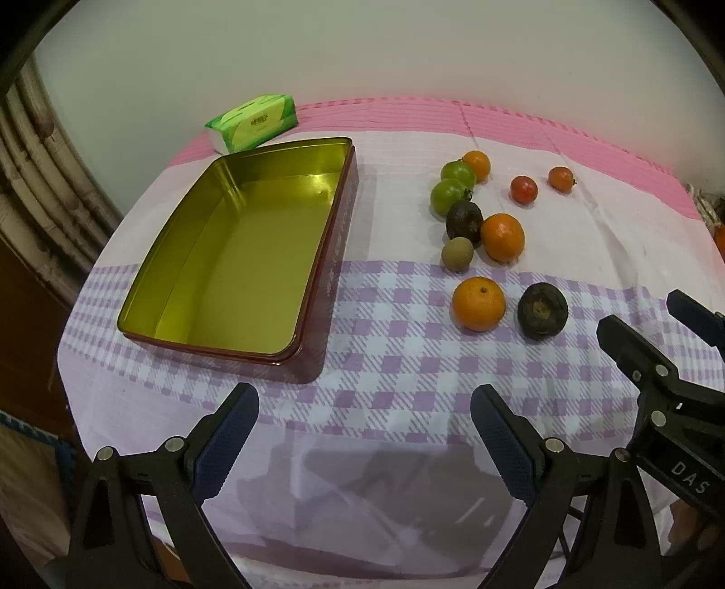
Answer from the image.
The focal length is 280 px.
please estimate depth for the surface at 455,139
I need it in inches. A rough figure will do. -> 13 inches.
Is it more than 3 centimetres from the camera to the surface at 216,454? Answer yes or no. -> Yes.
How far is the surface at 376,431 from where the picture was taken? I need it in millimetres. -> 157 millimetres.
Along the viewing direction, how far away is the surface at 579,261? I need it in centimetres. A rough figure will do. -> 20 centimetres.
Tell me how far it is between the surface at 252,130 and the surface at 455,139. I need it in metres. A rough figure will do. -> 0.30 metres.
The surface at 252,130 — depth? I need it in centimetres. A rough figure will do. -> 34 centimetres.
